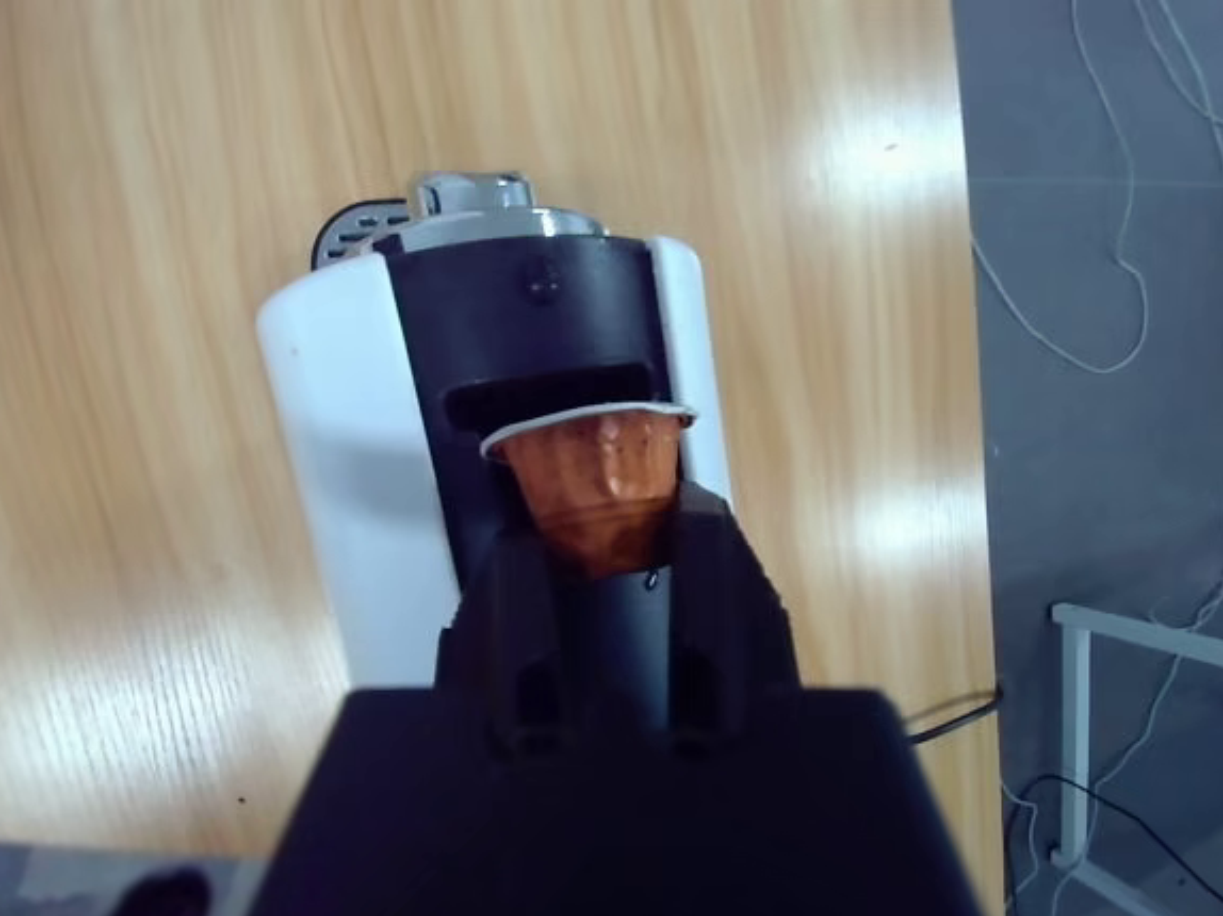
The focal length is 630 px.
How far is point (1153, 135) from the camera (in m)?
1.536
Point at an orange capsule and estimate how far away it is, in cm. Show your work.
Location: (593, 486)
Edges: (586, 408), (596, 576)
Apparent span = sqrt((596 - 586)^2 + (576 - 408)^2) = 168 px
True span ≈ 2.8 cm
Distance from the camera = focal length * true span / apparent span = 630 * 2.8 / 168 = 10.5 cm
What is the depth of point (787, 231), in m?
0.374
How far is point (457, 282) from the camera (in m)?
0.111
